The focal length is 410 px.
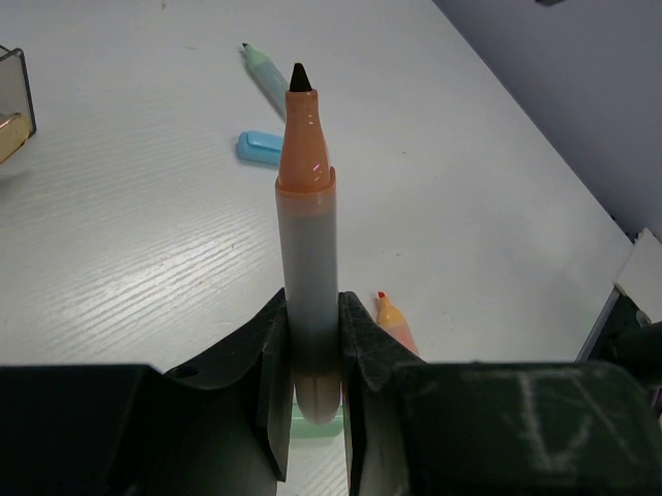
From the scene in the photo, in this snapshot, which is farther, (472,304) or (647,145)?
(647,145)

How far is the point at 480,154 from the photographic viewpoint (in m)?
0.50

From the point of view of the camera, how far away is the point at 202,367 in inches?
3.07

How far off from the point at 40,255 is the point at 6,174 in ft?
0.19

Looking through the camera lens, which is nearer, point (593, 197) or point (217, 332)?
point (217, 332)

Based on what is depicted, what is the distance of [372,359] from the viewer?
0.08 meters

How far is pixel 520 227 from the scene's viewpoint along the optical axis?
1.549ft

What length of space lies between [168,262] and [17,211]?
89 millimetres

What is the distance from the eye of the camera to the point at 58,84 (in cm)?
28.4

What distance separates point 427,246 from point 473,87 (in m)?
0.32

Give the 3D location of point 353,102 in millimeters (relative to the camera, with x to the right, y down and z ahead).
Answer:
(21, -161, 430)

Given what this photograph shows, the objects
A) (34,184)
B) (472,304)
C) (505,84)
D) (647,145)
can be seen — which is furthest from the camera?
(505,84)

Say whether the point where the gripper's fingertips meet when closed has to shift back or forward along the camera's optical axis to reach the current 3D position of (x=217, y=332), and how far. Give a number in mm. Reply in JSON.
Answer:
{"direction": "forward", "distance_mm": 111}

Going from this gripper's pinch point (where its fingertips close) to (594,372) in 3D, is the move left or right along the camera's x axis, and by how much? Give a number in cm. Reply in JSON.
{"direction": "right", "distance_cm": 3.0}

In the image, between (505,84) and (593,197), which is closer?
(593,197)

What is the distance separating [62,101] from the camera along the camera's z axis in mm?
280

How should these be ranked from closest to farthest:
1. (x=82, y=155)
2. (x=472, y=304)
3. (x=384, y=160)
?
(x=82, y=155) → (x=472, y=304) → (x=384, y=160)

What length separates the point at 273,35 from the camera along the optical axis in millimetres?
418

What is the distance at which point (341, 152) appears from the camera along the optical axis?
388mm

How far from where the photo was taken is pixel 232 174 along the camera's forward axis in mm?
319

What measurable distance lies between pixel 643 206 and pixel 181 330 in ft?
2.25

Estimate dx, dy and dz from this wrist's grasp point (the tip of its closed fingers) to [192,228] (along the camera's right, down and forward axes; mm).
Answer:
(-93, -34, 134)

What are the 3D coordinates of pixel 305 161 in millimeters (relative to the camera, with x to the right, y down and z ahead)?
(-6, -20, 89)

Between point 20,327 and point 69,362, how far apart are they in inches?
1.24

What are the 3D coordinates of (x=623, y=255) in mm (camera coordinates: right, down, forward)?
(406, 3, 562)

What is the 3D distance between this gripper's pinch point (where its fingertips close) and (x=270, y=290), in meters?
0.15

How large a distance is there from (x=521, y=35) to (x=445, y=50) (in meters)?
0.15
